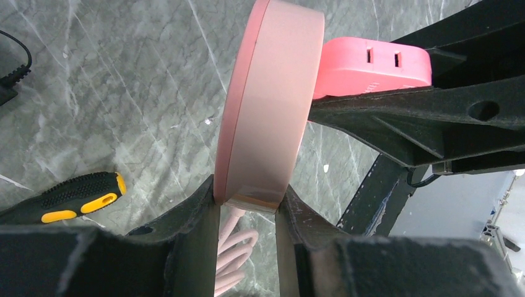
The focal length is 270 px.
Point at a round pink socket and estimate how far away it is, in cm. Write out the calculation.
Position in the image: (272, 83)
Edge pixels: (226, 96), (307, 117)
Size in the image = √((307 - 226)² + (117 - 96)²) = 84 px
Physical size ≈ 2.7 cm
Distance = focal length · physical size / size in the image = 270 · 2.7 / 84 = 8.7 cm
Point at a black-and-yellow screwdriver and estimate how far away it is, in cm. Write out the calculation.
Position in the image: (86, 193)
Edge pixels: (57, 185), (67, 218)
Size in the image = √((67 - 57)² + (218 - 185)²) = 34 px
Physical size ≈ 2.2 cm
Distance = focal length · physical size / size in the image = 270 · 2.2 / 34 = 17.5 cm
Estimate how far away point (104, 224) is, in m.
0.204
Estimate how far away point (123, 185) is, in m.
0.189
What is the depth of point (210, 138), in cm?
23.9
